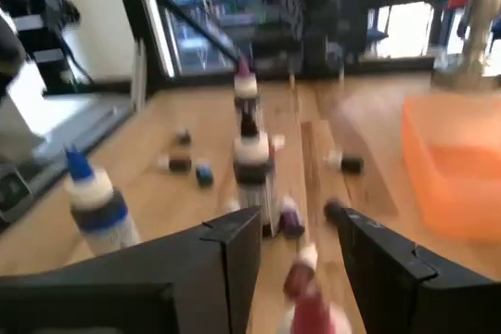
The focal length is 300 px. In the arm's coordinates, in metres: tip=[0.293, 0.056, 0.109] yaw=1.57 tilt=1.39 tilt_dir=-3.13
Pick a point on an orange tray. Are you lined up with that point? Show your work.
Orange tray: at (485, 145)
Going straight down, the gripper lands: below the picture
Error right in the picture: about 0.235 m
Error up in the picture: about 0.246 m
Picture right, in the arm's axes = (cos(yaw), sin(yaw)) = (cos(1.57), sin(1.57)) = (0.001, 1.000)
Picture up, in the arm's axes = (-sin(yaw), cos(yaw)) = (-1.000, 0.001)
Move = error right * picture right + error up * picture up = 0.235 * (0.001, 1.000) + 0.246 * (-1.000, 0.001) = (-0.246, 0.235) m
Goal = tip + move = (0.293, 0.056) + (-0.246, 0.235) = (0.047, 0.291) m
Length of the move = sqrt((-0.246)^2 + 0.235^2) = 0.340 m
Lined up (within 0.02 m)? 0.340 >= 0.02, so no
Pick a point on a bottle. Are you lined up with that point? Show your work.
Bottle: at (104, 221)
Going straight down, the gripper lands: below the picture
Error right in the picture: about -0.134 m
Error up in the picture: about 0.074 m
Picture right, in the arm's axes = (cos(yaw), sin(yaw)) = (cos(1.57), sin(1.57)) = (0.001, 1.000)
Picture up, in the arm's axes = (-sin(yaw), cos(yaw)) = (-1.000, 0.001)
Move = error right * picture right + error up * picture up = -0.134 * (0.001, 1.000) + 0.074 * (-1.000, 0.001) = (-0.074, -0.134) m
Goal = tip + move = (0.293, 0.056) + (-0.074, -0.134) = (0.219, -0.078) m
Length of the move = sqrt((-0.074)^2 + (-0.134)^2) = 0.153 m
Lined up (within 0.02 m)? 0.153 >= 0.02, so no
